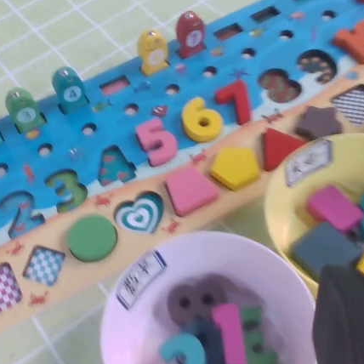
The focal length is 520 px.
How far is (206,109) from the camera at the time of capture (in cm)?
42.3

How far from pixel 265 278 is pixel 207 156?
0.12 metres

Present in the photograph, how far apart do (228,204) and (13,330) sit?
0.17m

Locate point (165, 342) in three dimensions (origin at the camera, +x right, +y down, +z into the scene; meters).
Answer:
(-0.010, 0.102, 0.325)

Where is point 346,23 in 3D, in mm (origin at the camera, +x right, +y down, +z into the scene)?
(150, -145, 485)

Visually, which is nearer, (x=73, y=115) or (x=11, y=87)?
(x=73, y=115)

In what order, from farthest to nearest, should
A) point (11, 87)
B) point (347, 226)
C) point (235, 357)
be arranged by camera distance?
point (11, 87) → point (347, 226) → point (235, 357)

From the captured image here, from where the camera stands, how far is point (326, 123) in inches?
16.29

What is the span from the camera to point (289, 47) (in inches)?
18.63

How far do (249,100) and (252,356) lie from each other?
21.6 cm

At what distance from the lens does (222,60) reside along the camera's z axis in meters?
0.47

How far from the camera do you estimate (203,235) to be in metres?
0.32

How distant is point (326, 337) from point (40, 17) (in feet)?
1.65

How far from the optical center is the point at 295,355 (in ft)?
1.00

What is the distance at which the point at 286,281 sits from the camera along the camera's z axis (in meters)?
0.31

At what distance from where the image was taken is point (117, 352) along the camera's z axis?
29.7 centimetres

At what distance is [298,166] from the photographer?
358mm

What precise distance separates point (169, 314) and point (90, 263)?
6.9 centimetres

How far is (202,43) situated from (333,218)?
0.690ft

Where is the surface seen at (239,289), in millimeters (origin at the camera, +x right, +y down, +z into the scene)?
(38, 71, 342)

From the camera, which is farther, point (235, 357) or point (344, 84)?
point (344, 84)

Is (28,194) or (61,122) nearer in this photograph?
(28,194)

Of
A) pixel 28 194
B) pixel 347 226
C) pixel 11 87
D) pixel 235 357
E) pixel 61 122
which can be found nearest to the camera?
pixel 235 357
